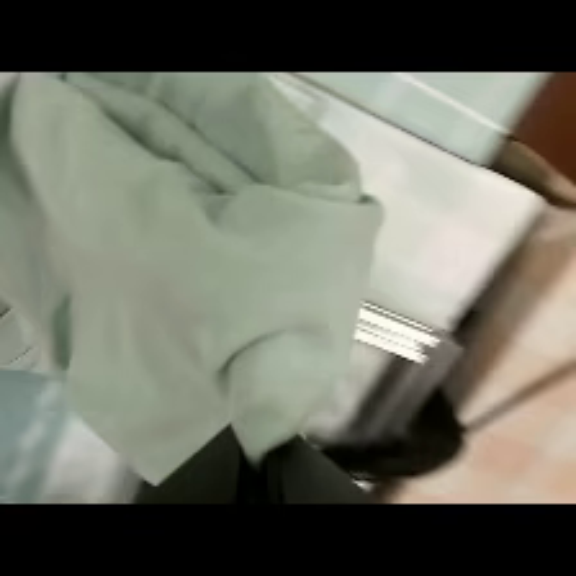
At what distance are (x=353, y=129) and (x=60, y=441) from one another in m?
0.30

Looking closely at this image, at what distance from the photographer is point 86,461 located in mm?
449

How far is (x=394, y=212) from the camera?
1.279 ft

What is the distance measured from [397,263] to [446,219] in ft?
0.14

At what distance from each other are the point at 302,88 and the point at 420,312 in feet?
0.58

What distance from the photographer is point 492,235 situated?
0.40 m

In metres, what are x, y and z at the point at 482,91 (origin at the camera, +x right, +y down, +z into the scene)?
(0.143, -0.142, 0.366)

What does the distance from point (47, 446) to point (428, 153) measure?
1.111 feet

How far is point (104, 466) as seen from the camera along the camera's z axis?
45.2 cm

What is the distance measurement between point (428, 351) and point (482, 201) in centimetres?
11.4

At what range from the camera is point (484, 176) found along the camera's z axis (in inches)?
15.21

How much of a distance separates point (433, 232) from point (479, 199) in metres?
0.04

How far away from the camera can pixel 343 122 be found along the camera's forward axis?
0.36 meters

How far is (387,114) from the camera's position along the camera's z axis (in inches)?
14.41

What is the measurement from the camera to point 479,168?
38.5 cm

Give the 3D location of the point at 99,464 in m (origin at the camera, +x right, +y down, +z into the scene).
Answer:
(-0.115, 0.110, 0.451)

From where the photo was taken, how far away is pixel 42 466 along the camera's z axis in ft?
1.47

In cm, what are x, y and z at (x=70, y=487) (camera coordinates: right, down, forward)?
(-13.9, 13.0, 45.7)
